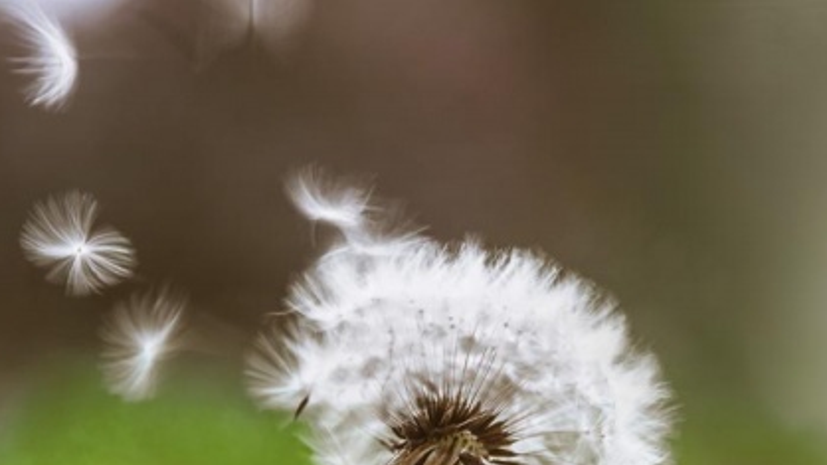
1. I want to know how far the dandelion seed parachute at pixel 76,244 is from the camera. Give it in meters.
Around 0.147 meters.
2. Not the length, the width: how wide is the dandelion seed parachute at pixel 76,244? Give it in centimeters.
Just about 1.0 centimeters.
